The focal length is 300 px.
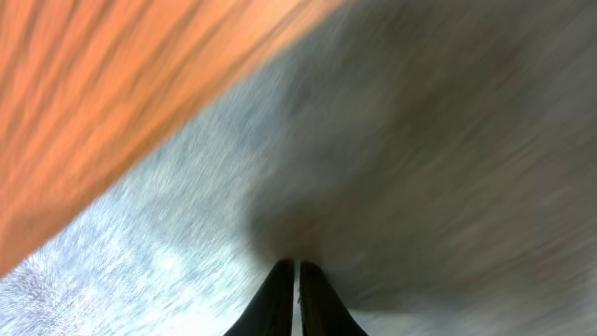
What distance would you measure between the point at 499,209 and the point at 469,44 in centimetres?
4.0

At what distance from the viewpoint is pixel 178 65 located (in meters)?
0.082

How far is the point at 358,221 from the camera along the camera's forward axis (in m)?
0.086

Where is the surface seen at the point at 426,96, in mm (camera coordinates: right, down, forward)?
(30, -16, 69)

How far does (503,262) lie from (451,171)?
0.029 metres

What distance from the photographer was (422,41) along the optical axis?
0.065 meters

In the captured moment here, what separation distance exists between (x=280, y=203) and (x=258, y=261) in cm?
2.4

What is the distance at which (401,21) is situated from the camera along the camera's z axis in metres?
0.065

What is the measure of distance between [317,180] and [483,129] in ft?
0.137

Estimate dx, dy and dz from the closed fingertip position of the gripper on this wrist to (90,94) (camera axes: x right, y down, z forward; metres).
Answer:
(-0.065, -0.058, 0.001)

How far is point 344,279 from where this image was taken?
0.094 meters

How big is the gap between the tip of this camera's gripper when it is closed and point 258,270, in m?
0.013

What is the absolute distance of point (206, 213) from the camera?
0.098 meters

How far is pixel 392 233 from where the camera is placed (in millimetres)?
84

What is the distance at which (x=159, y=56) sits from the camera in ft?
0.270

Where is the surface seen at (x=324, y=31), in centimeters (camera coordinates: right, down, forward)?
(0.7, -3.1, 7.0)

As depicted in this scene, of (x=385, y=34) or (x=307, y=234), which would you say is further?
(x=307, y=234)

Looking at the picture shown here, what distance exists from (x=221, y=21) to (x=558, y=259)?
10.1 centimetres

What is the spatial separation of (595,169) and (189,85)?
0.320ft

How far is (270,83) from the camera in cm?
7.7

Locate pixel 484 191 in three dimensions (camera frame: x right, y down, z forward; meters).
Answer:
(0.046, 0.006, 0.073)

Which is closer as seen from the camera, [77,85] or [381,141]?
[381,141]

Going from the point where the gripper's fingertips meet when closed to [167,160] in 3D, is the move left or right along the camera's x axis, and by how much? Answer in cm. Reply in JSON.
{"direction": "left", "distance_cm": 4.0}
